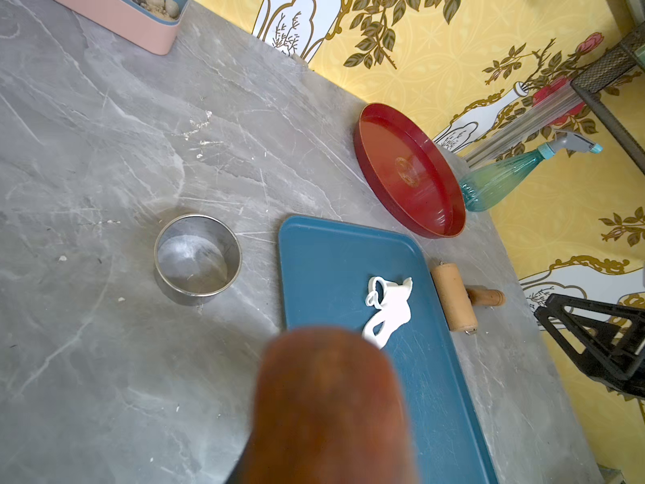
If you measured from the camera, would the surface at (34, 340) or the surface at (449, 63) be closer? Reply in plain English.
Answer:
The surface at (34, 340), by the look of it.
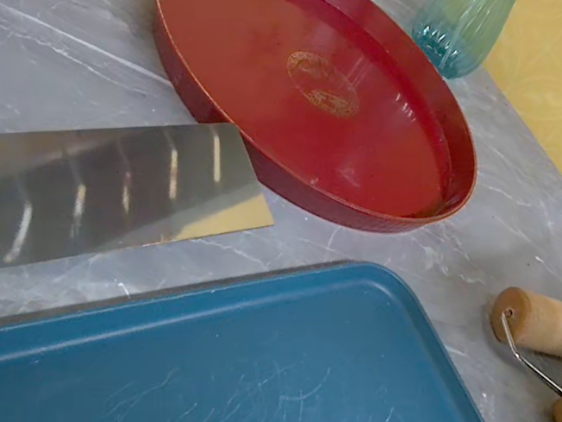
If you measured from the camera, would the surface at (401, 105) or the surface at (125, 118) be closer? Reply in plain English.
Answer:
The surface at (125, 118), by the look of it.
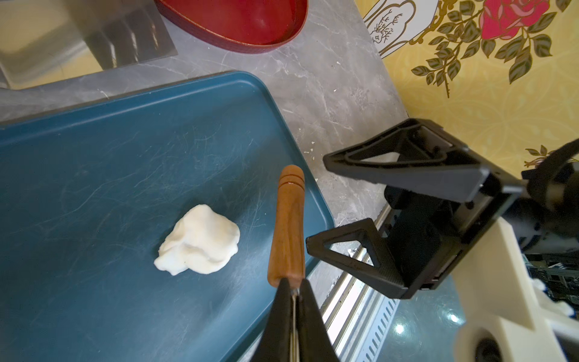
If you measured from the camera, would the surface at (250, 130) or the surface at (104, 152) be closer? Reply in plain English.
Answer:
The surface at (104, 152), by the look of it.
